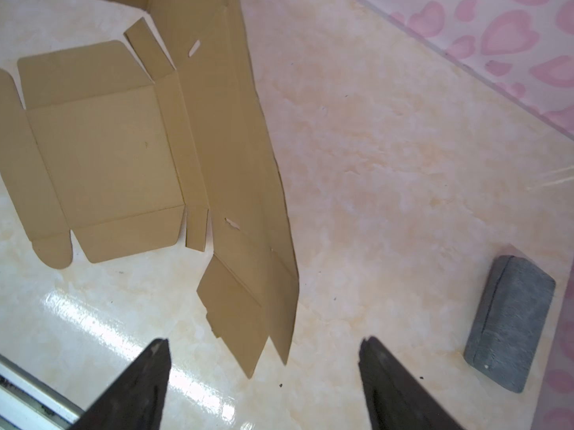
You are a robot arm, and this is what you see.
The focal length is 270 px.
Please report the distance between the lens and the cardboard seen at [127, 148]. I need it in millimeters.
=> 315
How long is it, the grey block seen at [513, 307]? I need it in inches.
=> 6.4
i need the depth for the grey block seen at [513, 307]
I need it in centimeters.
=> 35.8
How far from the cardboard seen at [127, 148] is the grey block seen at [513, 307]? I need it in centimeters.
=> 53.9
